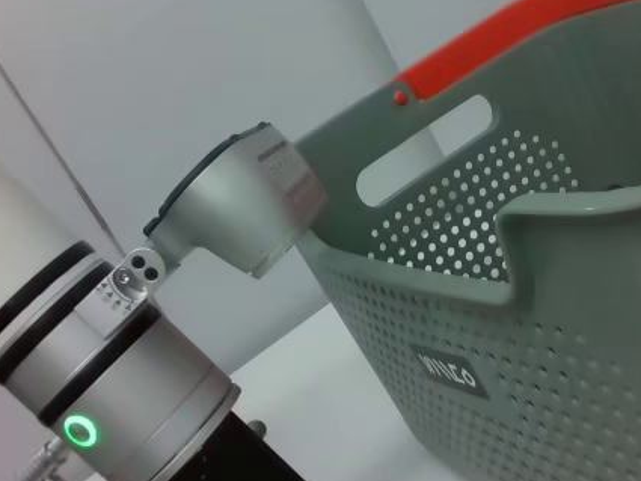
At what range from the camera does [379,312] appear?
17.06 inches

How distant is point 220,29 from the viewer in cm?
80.2

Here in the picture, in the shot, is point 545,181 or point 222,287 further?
point 222,287

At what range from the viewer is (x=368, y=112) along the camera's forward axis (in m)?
0.57

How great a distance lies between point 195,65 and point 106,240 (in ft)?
0.56

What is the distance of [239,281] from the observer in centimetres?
85.0

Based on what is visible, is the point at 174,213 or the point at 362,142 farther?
the point at 362,142

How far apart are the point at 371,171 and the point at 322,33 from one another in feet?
0.45

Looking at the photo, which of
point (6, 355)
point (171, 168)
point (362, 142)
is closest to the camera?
point (6, 355)

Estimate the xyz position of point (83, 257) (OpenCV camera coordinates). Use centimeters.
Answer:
(-9.6, 0.7, 38.0)

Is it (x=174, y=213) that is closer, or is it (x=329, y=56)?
(x=174, y=213)

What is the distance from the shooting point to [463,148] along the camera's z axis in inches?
23.39

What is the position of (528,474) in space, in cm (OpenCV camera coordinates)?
(8.8, 9.9, 38.7)

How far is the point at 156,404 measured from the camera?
36.6cm

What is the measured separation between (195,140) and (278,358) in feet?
0.67

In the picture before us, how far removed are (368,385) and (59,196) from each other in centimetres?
31.5

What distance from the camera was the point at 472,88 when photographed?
0.59m

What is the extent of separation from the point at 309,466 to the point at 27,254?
301 mm

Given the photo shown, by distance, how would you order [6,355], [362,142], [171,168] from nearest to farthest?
[6,355] → [362,142] → [171,168]

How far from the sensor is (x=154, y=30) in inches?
30.95

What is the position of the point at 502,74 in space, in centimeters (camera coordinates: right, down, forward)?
(12.0, -10.9, 59.2)

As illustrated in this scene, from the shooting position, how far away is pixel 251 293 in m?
0.85

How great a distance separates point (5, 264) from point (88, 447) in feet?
0.26
